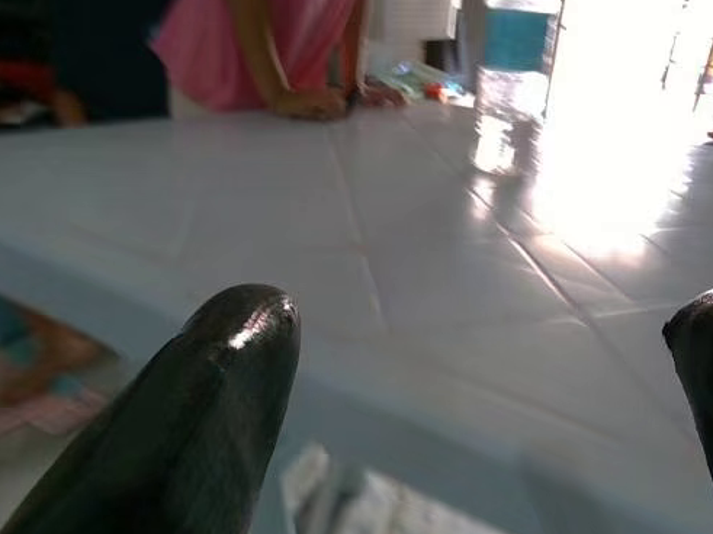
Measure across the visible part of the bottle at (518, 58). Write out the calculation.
True size ~ 6.5 cm
Endpoints: (485, 55), (550, 61)
Size in pixels = sqrt((550 - 485)**2 + (61 - 55)**2) = 65 px
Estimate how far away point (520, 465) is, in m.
0.196
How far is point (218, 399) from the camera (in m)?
0.067
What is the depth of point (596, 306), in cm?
30.6
